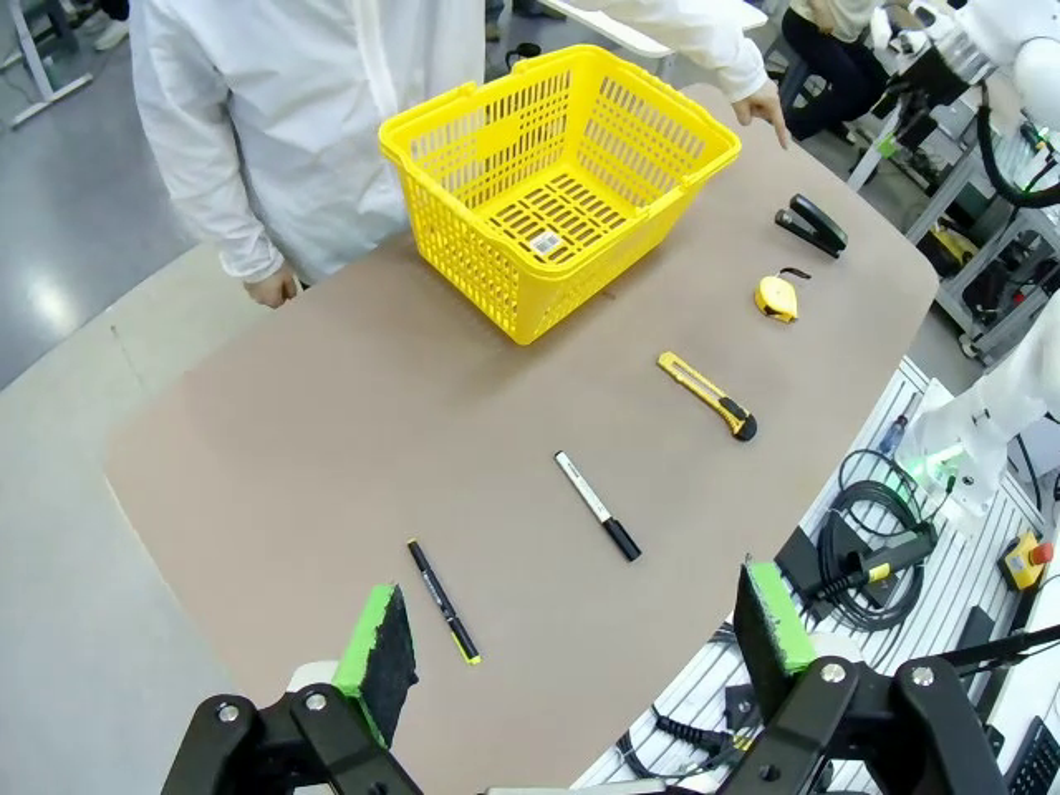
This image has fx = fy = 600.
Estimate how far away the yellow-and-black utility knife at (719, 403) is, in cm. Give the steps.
Actual span ≈ 14.4 cm
Opposite edges: (665, 353), (752, 434)
Span in pixels = √((752 − 665)² + (434 − 353)²) = 119 px
Depth = focal length × actual span ÷ span in pixels = 600 × 14.4 ÷ 119 = 72.6 cm
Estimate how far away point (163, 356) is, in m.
1.562
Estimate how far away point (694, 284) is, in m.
0.772
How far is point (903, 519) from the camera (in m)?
0.839
